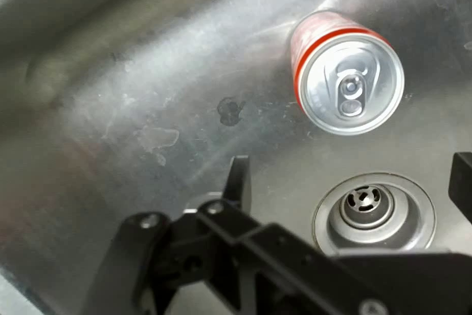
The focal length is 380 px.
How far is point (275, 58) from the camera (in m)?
0.279
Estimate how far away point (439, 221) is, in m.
0.352
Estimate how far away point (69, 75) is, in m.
0.271
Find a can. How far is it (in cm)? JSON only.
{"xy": [348, 70], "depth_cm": 18.9}
